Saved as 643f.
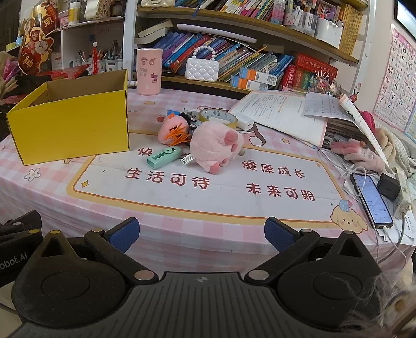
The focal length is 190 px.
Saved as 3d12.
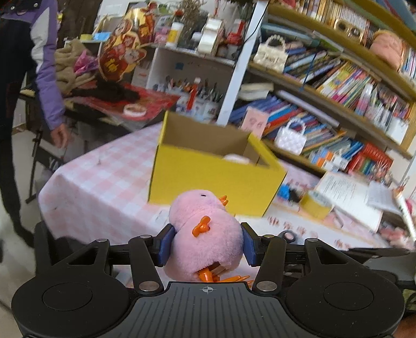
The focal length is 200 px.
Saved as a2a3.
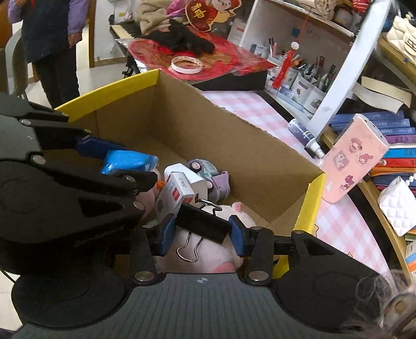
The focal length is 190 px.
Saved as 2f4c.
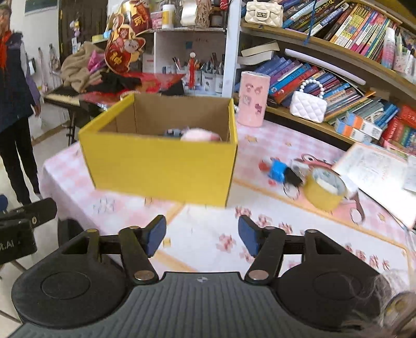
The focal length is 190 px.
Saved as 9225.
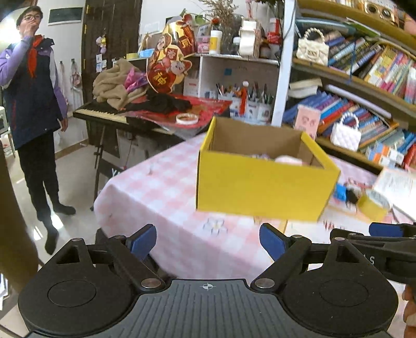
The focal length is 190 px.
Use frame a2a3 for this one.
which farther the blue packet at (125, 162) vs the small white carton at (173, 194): the small white carton
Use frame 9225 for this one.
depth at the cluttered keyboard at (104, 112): 89.3 centimetres
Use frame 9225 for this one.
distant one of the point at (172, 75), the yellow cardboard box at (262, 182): the point at (172, 75)
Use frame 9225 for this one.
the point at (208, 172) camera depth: 30.6 centimetres
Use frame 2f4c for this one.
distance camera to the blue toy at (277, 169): 37.7 centimetres
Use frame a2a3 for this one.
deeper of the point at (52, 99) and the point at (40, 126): the point at (52, 99)
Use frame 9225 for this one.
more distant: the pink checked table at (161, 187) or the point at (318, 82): the point at (318, 82)
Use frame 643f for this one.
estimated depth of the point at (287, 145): 46.6 centimetres
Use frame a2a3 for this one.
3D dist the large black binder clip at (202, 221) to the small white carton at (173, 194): 6.0 centimetres
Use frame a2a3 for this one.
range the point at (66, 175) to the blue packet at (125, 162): 7.3 centimetres
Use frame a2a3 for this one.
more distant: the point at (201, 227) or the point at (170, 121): the point at (170, 121)
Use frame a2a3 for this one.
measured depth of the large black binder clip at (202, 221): 13.1 centimetres
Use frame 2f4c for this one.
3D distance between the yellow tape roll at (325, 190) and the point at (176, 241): 27.3 centimetres
